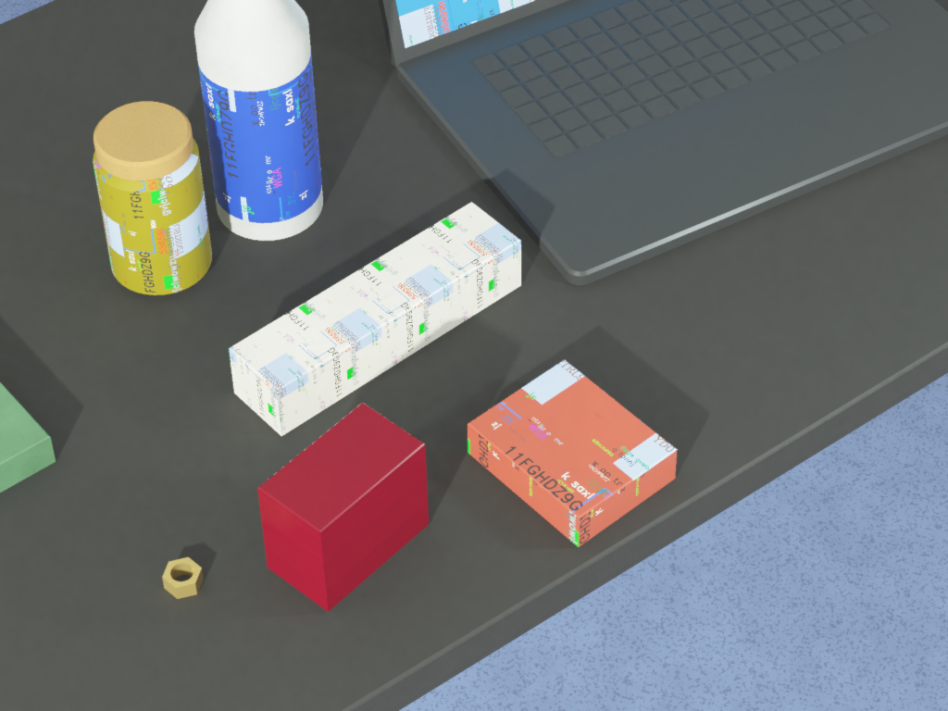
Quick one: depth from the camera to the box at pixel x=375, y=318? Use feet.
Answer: 5 feet
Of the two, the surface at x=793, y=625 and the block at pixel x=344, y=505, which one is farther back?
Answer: the surface at x=793, y=625
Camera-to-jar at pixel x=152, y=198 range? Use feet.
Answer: 5 feet
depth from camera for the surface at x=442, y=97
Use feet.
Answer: 5 feet
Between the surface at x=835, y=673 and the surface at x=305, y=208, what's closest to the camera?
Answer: the surface at x=305, y=208
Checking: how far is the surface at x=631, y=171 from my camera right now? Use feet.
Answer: 5 feet
